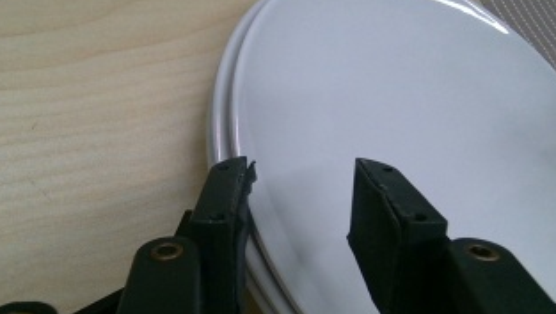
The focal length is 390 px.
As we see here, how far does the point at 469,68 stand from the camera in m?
0.208

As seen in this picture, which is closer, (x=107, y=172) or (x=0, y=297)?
(x=0, y=297)

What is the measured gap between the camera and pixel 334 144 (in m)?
0.156

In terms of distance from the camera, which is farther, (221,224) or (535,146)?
(535,146)

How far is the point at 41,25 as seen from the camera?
0.142 metres

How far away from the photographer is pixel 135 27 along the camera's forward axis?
0.158 meters

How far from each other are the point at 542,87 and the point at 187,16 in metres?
0.190

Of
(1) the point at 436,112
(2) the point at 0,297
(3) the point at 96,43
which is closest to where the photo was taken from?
(2) the point at 0,297

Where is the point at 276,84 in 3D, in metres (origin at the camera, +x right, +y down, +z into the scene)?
(-0.001, -0.027, 0.147)

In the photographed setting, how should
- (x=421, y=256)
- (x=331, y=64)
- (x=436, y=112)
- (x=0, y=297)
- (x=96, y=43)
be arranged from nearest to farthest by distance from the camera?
(x=421, y=256) → (x=0, y=297) → (x=96, y=43) → (x=331, y=64) → (x=436, y=112)

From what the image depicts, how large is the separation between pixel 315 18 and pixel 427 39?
0.069 metres

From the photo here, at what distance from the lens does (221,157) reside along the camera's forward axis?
0.112 metres

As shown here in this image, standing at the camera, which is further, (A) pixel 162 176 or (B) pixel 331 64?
(B) pixel 331 64

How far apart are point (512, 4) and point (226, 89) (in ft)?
0.922

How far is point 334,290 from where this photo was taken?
0.110 metres

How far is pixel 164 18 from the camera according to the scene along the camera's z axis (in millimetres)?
166

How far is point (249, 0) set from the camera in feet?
0.626

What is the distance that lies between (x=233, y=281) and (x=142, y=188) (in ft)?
0.227

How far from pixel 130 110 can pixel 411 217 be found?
109 millimetres

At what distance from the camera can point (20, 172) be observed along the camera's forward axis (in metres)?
0.118

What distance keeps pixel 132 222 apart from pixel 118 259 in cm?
1.3

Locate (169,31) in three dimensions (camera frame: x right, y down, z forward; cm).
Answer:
(-4.6, -5.3, 16.4)

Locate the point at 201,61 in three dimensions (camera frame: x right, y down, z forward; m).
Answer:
(-0.032, -0.040, 0.164)
